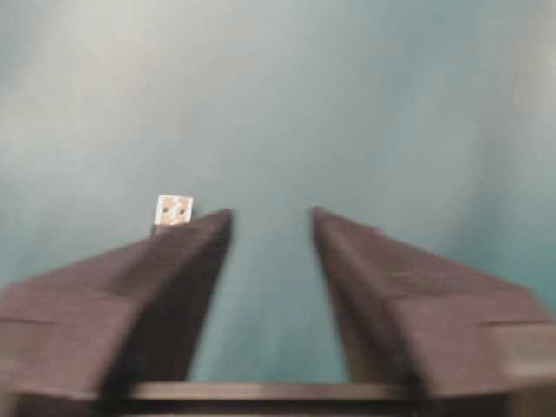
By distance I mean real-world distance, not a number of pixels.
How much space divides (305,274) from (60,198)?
89mm

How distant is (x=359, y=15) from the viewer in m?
0.226

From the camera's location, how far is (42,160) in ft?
0.653

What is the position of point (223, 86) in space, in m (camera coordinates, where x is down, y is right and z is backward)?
(-0.049, -0.019, -0.212)

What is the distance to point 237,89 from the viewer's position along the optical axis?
0.213m

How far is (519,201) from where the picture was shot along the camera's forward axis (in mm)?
213

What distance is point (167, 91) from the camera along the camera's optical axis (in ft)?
0.689

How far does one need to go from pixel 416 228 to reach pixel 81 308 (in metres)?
0.153

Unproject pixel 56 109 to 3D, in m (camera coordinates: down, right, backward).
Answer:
(-0.038, -0.079, -0.205)

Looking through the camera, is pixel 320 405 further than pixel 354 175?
No

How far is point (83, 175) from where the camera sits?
0.198 metres

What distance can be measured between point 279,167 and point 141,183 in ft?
0.163

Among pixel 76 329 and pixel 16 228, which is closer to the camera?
pixel 76 329

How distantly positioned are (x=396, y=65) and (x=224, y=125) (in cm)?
7.2

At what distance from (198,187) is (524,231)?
121 millimetres

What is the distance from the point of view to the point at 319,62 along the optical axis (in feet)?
0.718

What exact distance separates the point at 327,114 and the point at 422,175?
4.3 centimetres

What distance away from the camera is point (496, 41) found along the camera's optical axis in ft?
0.747

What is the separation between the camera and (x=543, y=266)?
0.203 metres

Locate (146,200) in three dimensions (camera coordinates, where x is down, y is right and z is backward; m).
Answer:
(-0.005, -0.045, -0.196)
